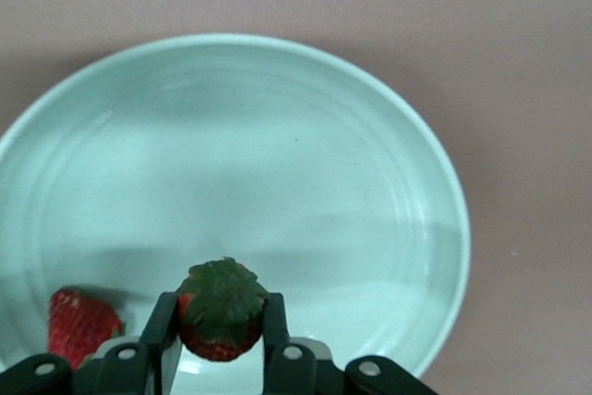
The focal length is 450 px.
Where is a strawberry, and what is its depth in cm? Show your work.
Location: (223, 295)
Edge pixels: (220, 261), (225, 361)
Span in the image = √((225 - 220)² + (361 - 261)²) = 100 px
Actual span ≈ 3.2 cm
Depth = focal length · actual span / span in the image = 450 · 3.2 / 100 = 14.4 cm
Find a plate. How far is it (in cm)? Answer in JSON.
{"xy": [184, 152], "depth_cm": 18.1}
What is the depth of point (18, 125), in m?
0.154
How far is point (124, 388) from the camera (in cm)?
9.8
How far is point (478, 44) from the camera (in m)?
0.180
